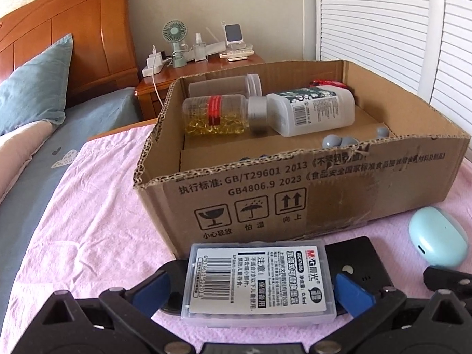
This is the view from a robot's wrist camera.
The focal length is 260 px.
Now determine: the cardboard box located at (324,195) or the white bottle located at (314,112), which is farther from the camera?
white bottle
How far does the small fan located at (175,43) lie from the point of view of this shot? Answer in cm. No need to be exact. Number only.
83
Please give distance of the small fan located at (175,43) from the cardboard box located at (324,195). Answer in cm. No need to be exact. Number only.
102
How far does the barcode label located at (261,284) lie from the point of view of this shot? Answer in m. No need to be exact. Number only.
0.14
